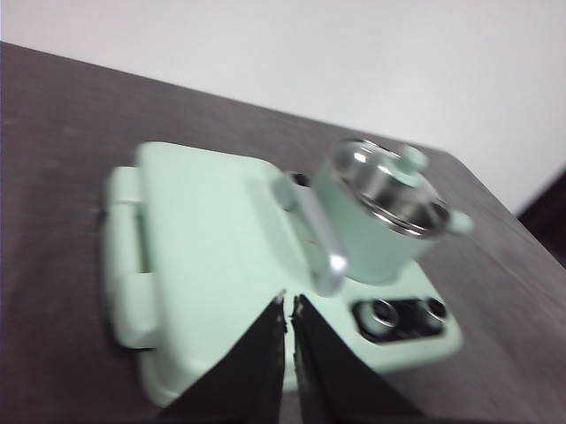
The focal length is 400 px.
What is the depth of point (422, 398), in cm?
43.9
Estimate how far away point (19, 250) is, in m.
0.355
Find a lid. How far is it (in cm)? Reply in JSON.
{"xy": [382, 178], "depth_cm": 44.4}
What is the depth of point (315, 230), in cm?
36.3
